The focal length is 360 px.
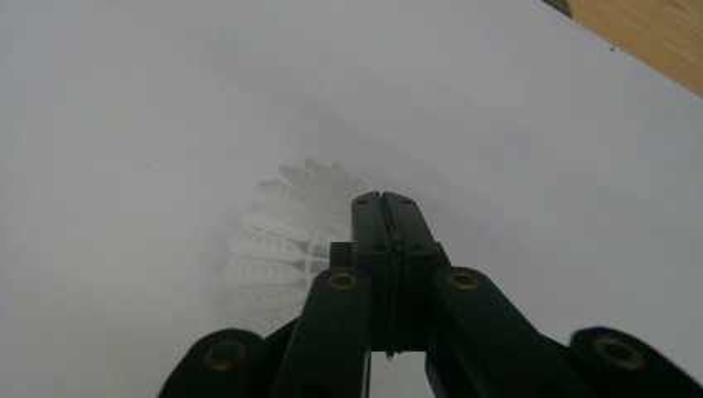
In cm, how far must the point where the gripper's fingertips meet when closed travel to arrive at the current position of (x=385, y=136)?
9.0

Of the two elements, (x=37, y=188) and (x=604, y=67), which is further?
(x=604, y=67)

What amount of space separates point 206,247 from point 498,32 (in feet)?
0.668

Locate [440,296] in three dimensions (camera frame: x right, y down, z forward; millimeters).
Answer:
(17, 19, 69)

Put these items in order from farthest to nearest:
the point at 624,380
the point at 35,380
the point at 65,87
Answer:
1. the point at 65,87
2. the point at 35,380
3. the point at 624,380

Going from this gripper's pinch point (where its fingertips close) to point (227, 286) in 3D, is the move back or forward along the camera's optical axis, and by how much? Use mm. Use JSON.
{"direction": "forward", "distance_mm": 56}

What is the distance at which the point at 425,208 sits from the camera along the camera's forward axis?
0.619ft

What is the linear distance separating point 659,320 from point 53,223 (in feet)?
1.023

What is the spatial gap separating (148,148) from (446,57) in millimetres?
166

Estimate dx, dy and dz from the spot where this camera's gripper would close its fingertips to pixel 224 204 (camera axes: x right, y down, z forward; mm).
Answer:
(-70, -4, 62)

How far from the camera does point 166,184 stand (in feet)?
0.565

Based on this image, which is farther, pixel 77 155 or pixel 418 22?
pixel 418 22

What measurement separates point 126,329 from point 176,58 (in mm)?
132

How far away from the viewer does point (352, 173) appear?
0.611 ft

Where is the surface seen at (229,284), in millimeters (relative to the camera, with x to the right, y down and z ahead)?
(-57, 40, 168)

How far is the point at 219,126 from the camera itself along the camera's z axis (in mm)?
180

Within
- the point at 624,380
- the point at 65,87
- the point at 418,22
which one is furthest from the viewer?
the point at 418,22

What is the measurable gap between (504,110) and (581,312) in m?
0.118

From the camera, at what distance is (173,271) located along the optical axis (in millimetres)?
166

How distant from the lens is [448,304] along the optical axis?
6.6cm

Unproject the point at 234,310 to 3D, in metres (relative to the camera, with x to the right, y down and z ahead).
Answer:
(-0.054, 0.052, 0.167)

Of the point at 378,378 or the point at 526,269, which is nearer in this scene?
the point at 378,378

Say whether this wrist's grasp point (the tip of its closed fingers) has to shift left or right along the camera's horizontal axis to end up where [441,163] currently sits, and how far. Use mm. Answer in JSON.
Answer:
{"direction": "right", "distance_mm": 40}

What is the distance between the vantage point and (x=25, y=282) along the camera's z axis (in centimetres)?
15.7

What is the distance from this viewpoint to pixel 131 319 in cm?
16.0

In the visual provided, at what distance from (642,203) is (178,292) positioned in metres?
0.257

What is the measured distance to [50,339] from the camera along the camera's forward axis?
0.506 ft
